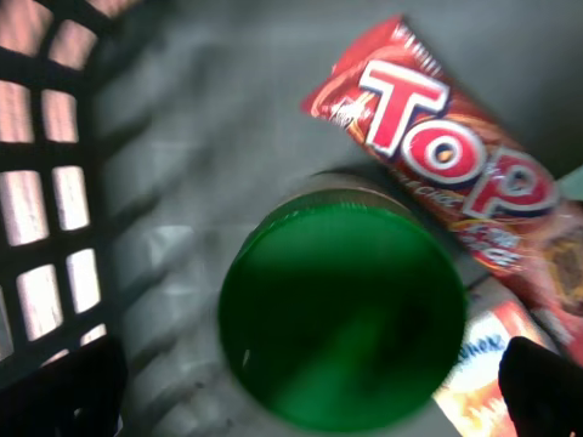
What's the minimum gripper opening that fits around the green lid at x=344, y=304? [inches]

2.4

